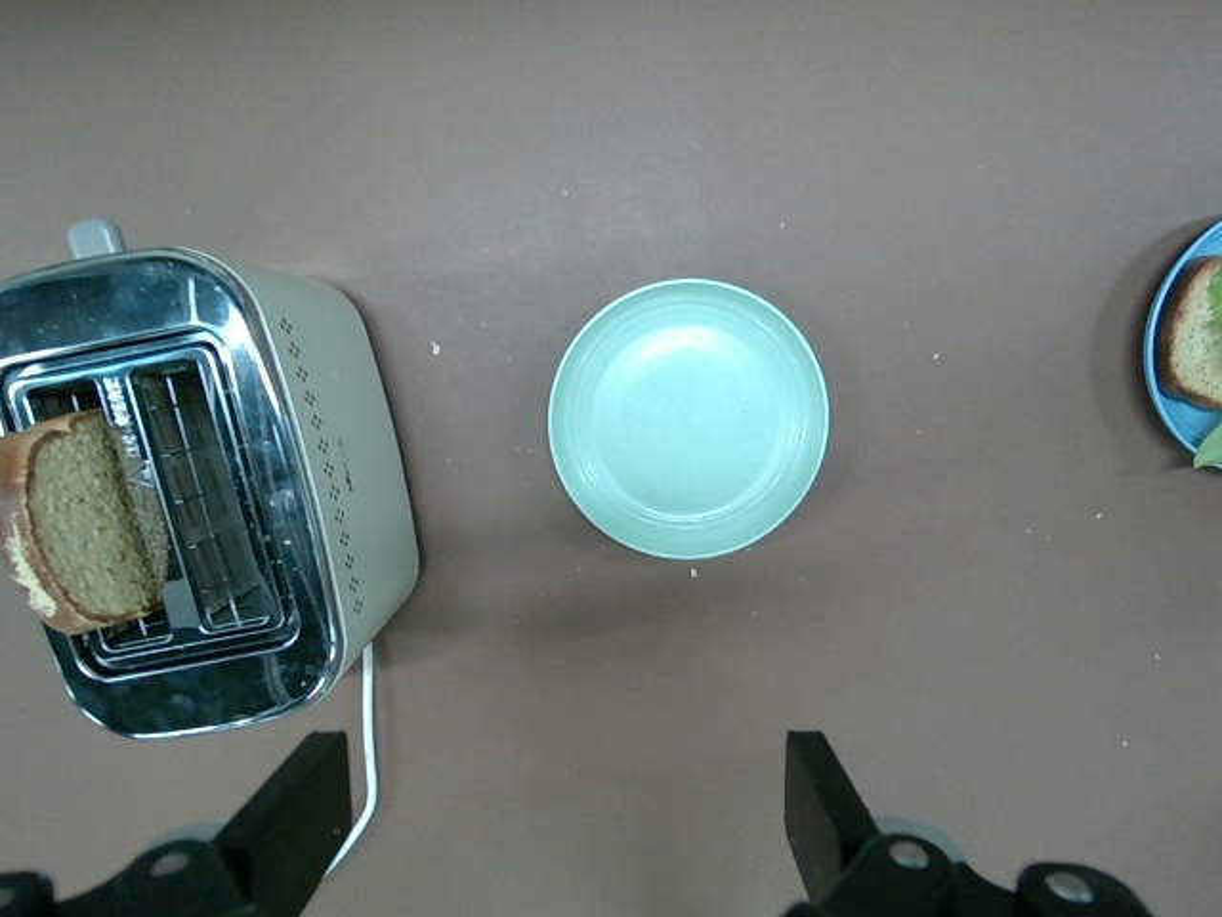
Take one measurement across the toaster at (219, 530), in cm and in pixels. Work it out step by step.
Real size ≈ 24.2 cm
Edges: (156, 249), (263, 720)
Size in the image = √((263 - 156)² + (720 - 249)²) = 483 px
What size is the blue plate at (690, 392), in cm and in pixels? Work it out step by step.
Real size ≈ 19.9 cm
Edges: (688, 279), (688, 558)
Size in the image = 558 - 279 = 279 px
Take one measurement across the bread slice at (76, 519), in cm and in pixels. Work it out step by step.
Real size ≈ 10.2 cm
Edges: (44, 421), (112, 624)
Size in the image = √((112 - 44)² + (624 - 421)²) = 214 px
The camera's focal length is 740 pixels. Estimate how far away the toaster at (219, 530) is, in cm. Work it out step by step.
Distance from the camera = focal length × real size / size in the image = 740 × 24.2 / 483 = 37.1 cm
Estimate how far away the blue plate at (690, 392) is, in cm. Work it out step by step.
Distance from the camera = focal length × real size / size in the image = 740 × 19.9 / 279 = 52.8 cm
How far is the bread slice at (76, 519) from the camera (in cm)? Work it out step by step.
Distance from the camera = focal length × real size / size in the image = 740 × 10.2 / 214 = 35.3 cm
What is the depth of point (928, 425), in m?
0.55
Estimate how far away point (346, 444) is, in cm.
43.1
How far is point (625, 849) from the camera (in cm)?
60.0
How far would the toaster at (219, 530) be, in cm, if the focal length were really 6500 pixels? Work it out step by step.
Distance from the camera = focal length × real size / size in the image = 6500 × 24.2 / 483 = 325.7 cm
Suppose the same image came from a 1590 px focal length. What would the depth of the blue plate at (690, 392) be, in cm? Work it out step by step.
Distance from the camera = focal length × real size / size in the image = 1590 × 19.9 / 279 = 113.4 cm
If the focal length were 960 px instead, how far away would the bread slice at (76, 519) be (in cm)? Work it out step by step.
Distance from the camera = focal length × real size / size in the image = 960 × 10.2 / 214 = 45.8 cm
